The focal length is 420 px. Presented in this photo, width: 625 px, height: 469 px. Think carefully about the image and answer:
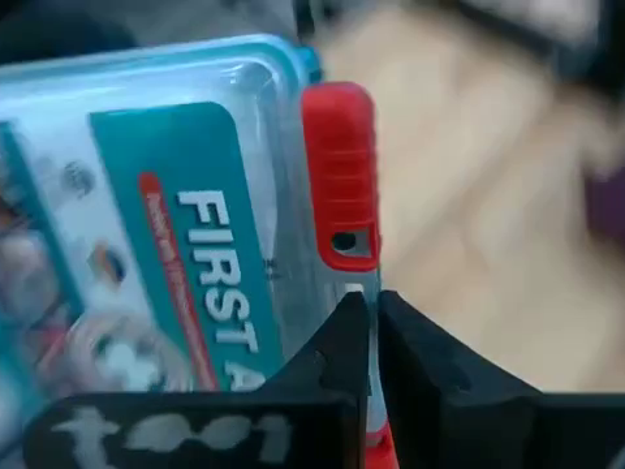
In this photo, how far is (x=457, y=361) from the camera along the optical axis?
0.219ft

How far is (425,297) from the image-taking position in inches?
16.74

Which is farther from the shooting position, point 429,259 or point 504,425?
point 429,259

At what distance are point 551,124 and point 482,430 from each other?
0.564m

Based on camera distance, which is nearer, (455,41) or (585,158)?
(585,158)

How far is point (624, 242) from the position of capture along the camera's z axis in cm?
42.0

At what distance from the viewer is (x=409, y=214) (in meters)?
0.473

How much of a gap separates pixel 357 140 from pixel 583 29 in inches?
25.51

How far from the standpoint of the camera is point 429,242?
17.85 inches

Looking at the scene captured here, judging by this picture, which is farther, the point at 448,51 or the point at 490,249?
the point at 448,51

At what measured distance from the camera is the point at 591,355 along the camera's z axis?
1.239 ft

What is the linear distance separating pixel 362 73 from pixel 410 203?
0.731 feet

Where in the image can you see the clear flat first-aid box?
[152,223]

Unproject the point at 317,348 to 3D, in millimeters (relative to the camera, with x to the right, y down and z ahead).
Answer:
(1, 20, 73)

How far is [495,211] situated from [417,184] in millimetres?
93

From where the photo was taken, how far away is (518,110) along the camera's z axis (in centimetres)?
52.5

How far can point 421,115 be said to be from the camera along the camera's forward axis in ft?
1.769

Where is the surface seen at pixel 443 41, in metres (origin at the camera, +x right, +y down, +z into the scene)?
(0.190, -0.281, 0.601)
